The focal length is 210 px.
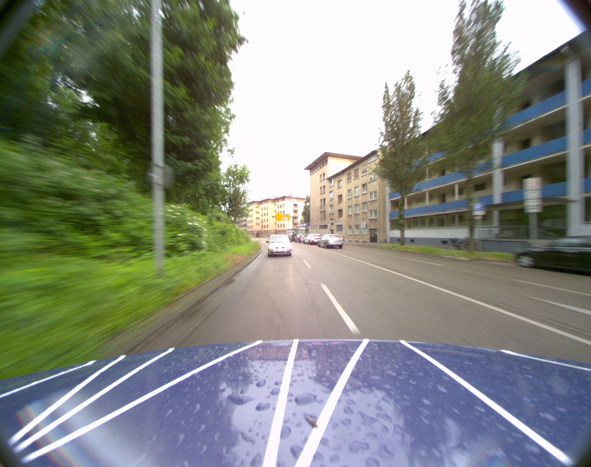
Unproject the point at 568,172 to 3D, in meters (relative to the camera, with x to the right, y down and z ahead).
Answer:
(15.31, -3.55, 11.66)

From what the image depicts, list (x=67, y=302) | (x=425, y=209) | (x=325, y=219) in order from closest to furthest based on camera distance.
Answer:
1. (x=67, y=302)
2. (x=425, y=209)
3. (x=325, y=219)

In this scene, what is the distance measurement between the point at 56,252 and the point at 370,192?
31.3 m

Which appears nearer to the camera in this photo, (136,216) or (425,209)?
(136,216)

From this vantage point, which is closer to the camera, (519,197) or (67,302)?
(67,302)

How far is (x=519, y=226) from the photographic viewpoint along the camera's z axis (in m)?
14.1

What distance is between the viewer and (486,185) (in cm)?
1794

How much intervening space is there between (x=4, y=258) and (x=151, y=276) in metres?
2.37

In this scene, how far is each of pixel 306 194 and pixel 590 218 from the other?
196ft

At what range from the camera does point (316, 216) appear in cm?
5010

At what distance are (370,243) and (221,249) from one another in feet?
76.9

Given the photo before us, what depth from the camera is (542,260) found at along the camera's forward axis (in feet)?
27.6

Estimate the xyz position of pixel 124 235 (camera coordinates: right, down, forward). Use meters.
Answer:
(-5.35, -0.02, 6.44)

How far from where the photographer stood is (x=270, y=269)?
9.91 metres

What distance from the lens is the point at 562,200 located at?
39.8 ft

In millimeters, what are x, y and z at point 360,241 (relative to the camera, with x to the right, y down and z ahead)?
(10214, 913, 33433)

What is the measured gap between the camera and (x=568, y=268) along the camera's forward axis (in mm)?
7591

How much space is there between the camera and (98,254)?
19.9 ft

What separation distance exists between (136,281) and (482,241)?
20.0 m

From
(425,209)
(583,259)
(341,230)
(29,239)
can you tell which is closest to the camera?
(29,239)

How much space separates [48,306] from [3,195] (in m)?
4.55

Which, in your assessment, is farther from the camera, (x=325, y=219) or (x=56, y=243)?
(x=325, y=219)

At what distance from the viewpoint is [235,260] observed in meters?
10.6
